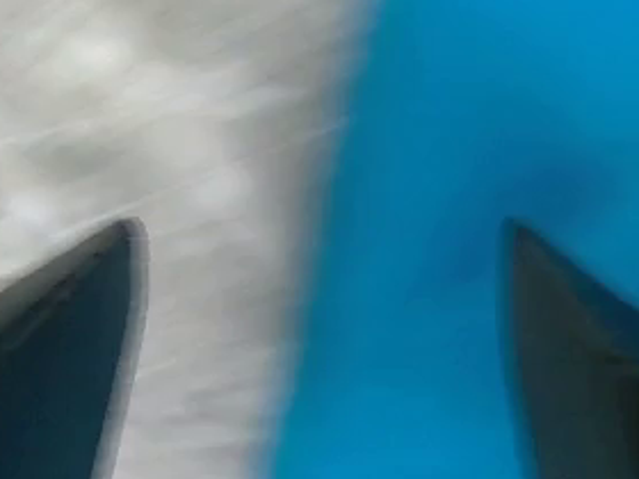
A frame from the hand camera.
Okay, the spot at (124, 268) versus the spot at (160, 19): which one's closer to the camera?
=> The spot at (124, 268).
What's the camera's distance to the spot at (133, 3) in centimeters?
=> About 18.4 centimeters.
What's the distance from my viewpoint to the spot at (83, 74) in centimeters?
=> About 19.0 centimeters.
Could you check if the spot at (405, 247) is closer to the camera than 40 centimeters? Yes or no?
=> Yes.
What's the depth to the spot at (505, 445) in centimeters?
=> About 24.0 centimeters.
